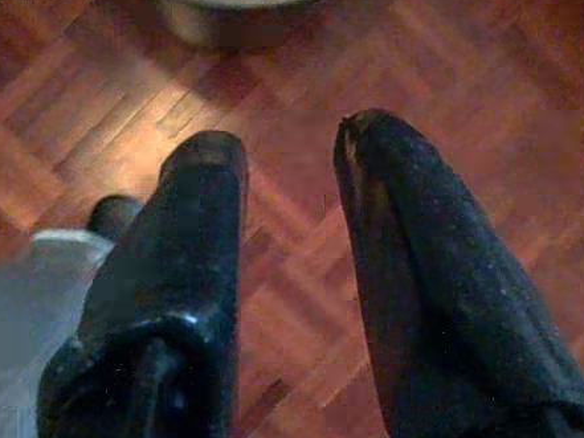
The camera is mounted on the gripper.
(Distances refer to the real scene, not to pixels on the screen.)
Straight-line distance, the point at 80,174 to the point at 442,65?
Best guess: 459 mm.
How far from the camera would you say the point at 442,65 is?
That's 666 mm.
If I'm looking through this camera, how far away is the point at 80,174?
The point at 80,174 sits about 614 mm away.
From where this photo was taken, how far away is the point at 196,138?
The depth is 81 mm.
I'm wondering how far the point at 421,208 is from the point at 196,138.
That's roughly 36 mm.
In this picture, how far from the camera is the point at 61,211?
Its depth is about 613 mm.
